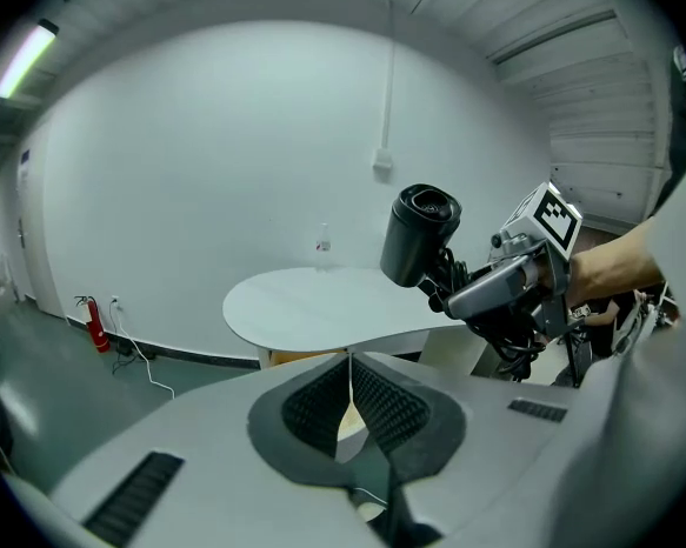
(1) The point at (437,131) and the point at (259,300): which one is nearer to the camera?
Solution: The point at (259,300)
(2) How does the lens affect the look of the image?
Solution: It is a wide fisheye view, with curved lines and dark corners.
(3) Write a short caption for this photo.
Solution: A fisheye view past a gripper's jaws shows a white table with a clear bottle and an arm with a black device beside it.
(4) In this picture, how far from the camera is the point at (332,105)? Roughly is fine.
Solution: 26 inches
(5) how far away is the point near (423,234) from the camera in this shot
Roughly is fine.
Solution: 6 inches
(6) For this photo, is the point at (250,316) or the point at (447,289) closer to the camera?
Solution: The point at (447,289)
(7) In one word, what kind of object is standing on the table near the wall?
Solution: Bottle
